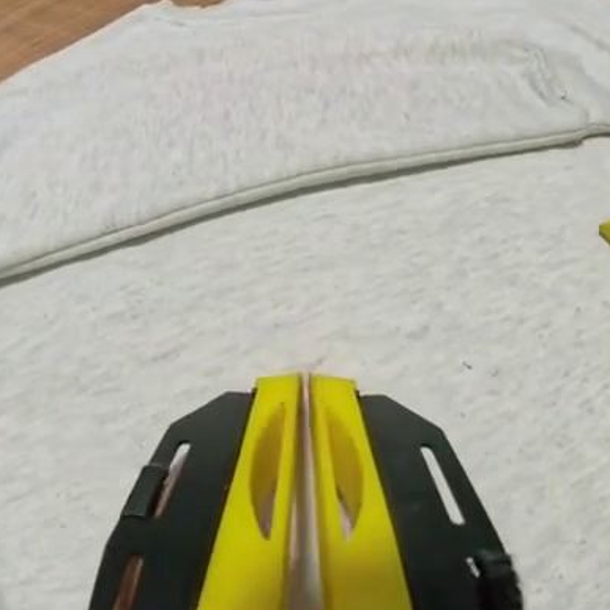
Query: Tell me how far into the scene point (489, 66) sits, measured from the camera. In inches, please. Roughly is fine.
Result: approximately 14 in
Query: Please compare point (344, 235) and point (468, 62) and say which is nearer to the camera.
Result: point (344, 235)
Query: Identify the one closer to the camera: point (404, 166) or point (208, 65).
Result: point (404, 166)
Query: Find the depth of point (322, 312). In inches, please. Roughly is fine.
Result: approximately 9 in
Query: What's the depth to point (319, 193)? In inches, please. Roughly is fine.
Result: approximately 11 in
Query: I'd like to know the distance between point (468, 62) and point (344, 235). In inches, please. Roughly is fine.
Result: approximately 10 in
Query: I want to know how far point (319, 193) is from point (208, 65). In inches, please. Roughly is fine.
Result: approximately 8 in
